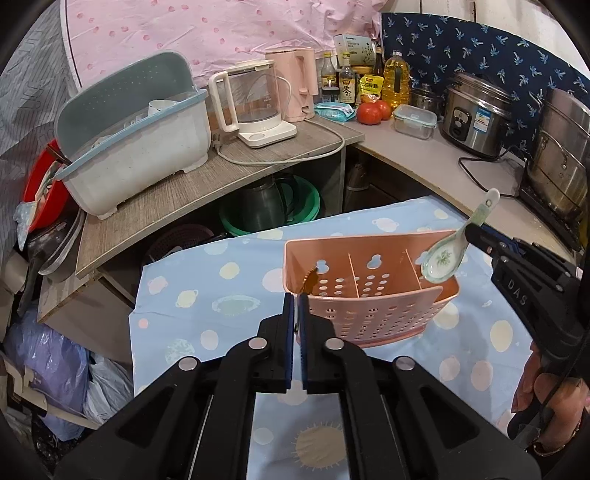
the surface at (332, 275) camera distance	24.4 cm
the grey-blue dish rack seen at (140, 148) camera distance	36.8 cm
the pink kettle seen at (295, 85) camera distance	56.5 cm
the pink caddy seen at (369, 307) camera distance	17.8 cm
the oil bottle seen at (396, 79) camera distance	62.7 cm
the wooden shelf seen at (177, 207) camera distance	41.1 cm
